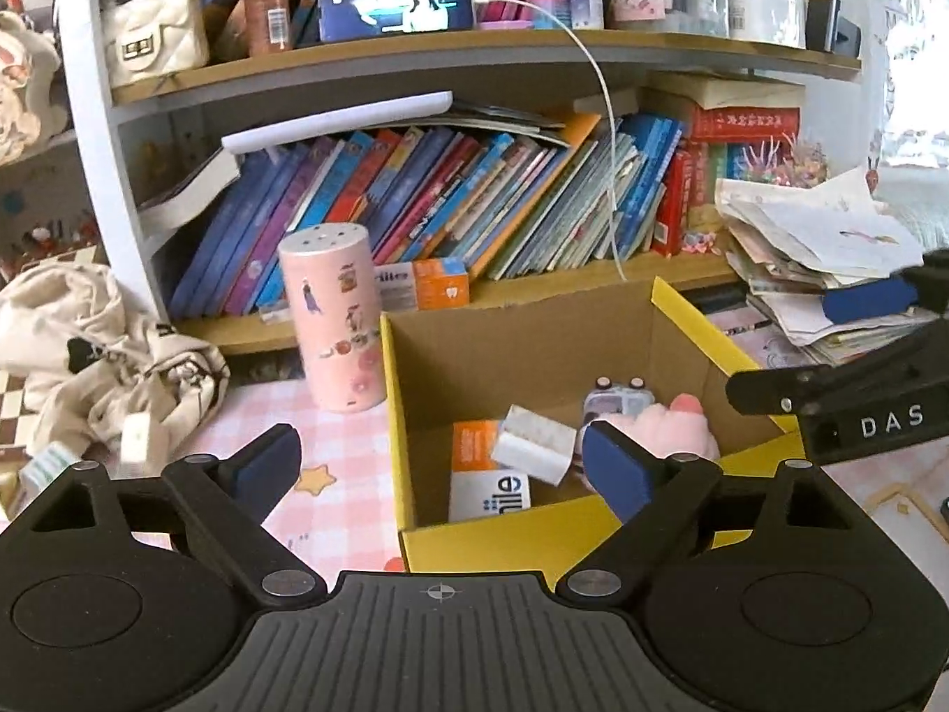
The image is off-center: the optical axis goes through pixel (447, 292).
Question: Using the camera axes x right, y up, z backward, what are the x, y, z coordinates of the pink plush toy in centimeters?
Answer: 15.3, -8.0, -30.8

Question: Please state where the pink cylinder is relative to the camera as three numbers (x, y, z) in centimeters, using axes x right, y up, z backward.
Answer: -9.6, 3.6, -42.4

